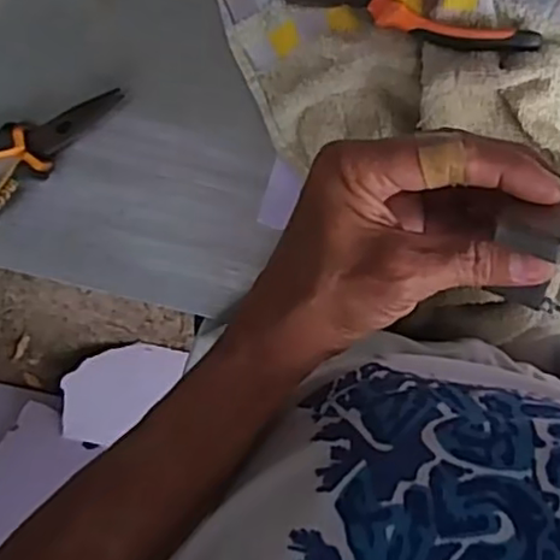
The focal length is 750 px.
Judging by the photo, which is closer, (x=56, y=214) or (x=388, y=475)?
(x=388, y=475)

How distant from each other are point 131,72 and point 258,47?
0.09 metres

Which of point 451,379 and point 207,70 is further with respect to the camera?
point 207,70

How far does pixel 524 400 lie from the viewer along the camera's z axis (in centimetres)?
34.4

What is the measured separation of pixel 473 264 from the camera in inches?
11.64

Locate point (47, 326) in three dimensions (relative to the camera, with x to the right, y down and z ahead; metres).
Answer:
(-0.411, 0.079, 1.385)

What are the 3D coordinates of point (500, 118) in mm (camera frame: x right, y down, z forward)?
(136, -100, 447)

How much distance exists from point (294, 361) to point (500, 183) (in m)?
0.11

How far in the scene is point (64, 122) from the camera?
489 mm

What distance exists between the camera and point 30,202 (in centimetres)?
52.5

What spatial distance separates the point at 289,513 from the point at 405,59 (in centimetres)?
27.2

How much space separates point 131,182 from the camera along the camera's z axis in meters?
0.51

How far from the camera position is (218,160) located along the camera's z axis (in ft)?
1.62

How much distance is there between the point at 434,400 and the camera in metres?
0.34

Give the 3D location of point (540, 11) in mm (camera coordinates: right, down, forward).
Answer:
(156, -161, 428)

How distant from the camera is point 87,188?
52.0 centimetres

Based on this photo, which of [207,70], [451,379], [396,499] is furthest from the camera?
[207,70]

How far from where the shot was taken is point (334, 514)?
0.983 feet

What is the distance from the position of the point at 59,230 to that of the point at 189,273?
97 mm

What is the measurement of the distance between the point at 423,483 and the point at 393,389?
58mm

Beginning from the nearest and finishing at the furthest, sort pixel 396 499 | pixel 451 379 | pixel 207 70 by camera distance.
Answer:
pixel 396 499, pixel 451 379, pixel 207 70

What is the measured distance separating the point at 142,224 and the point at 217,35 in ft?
0.45
